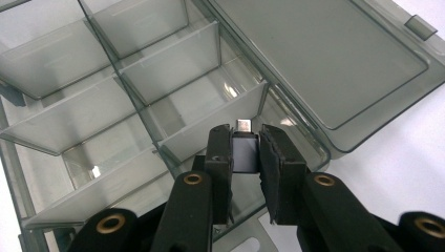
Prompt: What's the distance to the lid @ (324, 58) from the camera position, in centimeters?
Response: about 16.8 cm

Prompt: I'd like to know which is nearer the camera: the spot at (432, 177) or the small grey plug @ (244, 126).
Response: the small grey plug @ (244, 126)

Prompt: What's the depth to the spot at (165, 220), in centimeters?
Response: about 5.1 cm

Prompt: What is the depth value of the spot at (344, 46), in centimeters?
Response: about 17.1 cm

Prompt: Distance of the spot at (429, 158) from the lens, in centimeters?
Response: about 14.3 cm

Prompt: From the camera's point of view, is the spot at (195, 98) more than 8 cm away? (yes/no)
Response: yes

